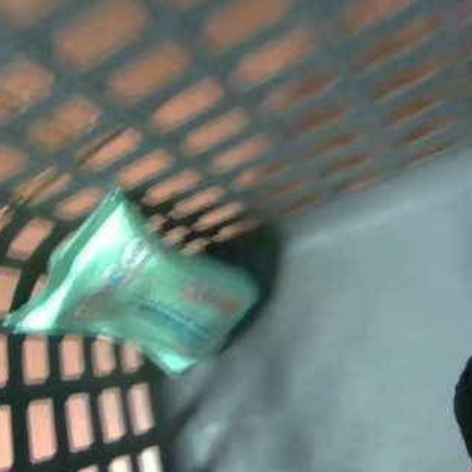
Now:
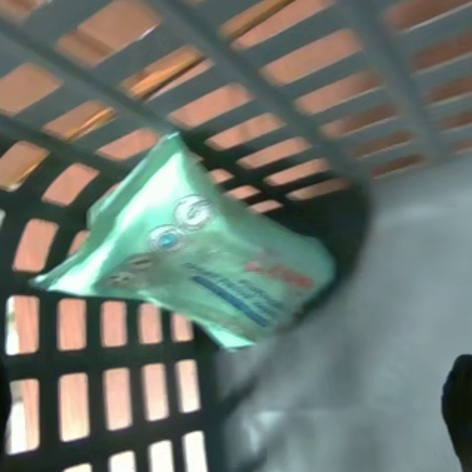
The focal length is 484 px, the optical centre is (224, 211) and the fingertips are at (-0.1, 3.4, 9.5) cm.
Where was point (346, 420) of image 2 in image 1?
[278, 422]
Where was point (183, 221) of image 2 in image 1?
[128, 260]
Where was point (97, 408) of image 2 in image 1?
[62, 432]
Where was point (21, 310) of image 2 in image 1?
out of view
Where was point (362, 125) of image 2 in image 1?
[266, 175]
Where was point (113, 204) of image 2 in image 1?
[70, 250]
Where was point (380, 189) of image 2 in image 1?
[287, 224]
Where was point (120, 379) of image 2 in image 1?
[81, 405]
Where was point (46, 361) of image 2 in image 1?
[16, 390]
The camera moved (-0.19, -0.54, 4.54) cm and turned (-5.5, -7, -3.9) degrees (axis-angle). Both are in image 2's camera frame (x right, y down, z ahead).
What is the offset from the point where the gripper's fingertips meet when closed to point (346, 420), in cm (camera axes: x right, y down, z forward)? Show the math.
In image 1: (278, 422)
Lens distortion: small
Without the rotation = (278, 422) rotated by (5.5, 7, 3.9) degrees = (323, 377)
Parallax in y = 377 - 420 = -43 px
Pixels from centre = 377 - 211 = 166 px
Depth = (focal length * move down - pixels from centre * move ahead) / parallax = (484 * (-0.54) - 166 * 4.54) / (-43) = (-261.36 - 753.64) / (-43) = -1015 / (-43) = 23.6 cm
Right of the camera = (x - centre x) * depth / focal length = (346 - 224) * 23.6 / 484 = 5.9 cm
Down from the camera = (y - centre y) * depth / focal length = (420 - 211) * 23.6 / 484 = 10.2 cm
From the fingertips = (right, down, depth) - fingertips = (5.9, 10.2, 23.6) - (-0.1, 3.4, 9.5) = (6.0, 6.8, 14.1) cm
Between the fingers? no
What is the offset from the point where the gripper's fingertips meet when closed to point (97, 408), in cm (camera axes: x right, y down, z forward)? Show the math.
In image 1: (62, 432)
Lens distortion: small
Without the rotation = (62, 432) rotated by (5.5, 7, 3.9) degrees = (118, 363)
Parallax in y = 363 - 408 = -45 px
Pixels from centre = 363 - 211 = 152 px
Depth = (focal length * move down - pixels from centre * move ahead) / parallax = (484 * (-0.54) - 152 * 4.54) / (-45) = (-261.36 - 690.08) / (-45) = -951.44 / (-45) = 21.1 cm
Right of the camera = (x - centre x) * depth / focal length = (97 - 224) * 21.1 / 484 = -5.5 cm
Down from the camera = (y - centre y) * depth / focal length = (408 - 211) * 21.1 / 484 = 8.6 cm
From the fingertips = (right, down, depth) - fingertips = (-5.5, 8.6, 21.1) - (-0.1, 3.4, 9.5) = (-5.4, 5.2, 11.6) cm
Between the fingers? no
